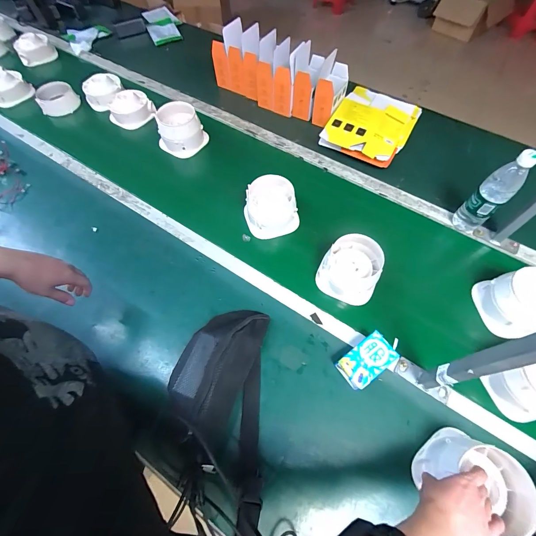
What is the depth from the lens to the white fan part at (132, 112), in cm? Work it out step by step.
Edge pixels: (109, 109), (156, 109)
Physical span parallel to the image plane ≈ 15.7 cm
Span in the image = 156 − 109 = 47 px
Focal length ≈ 280 px
Distance from the camera = focal length × physical span / span in the image = 280 × 15.7 / 47 = 93.5 cm
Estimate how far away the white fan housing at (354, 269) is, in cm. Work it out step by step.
Edge pixels: (366, 235), (337, 299)
Physical span parallel to the image plane ≈ 16.4 cm
Span in the image = √((366 − 337)² + (299 − 235)²) = 70 px
Distance from the camera = focal length × physical span / span in the image = 280 × 16.4 / 70 = 65.6 cm
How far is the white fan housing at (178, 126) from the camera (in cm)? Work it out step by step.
Edge pixels: (181, 101), (181, 158)
Physical span parallel to the image plane ≈ 17.9 cm
Span in the image = 158 − 101 = 57 px
Distance from the camera = focal length × physical span / span in the image = 280 × 17.9 / 57 = 87.9 cm
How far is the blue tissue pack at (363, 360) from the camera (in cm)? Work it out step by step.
Edge pixels: (345, 379), (397, 339)
Physical span parallel to the image plane ≈ 13.4 cm
Span in the image = √((397 − 345)² + (379 − 339)²) = 66 px
Distance from the camera = focal length × physical span / span in the image = 280 × 13.4 / 66 = 56.8 cm
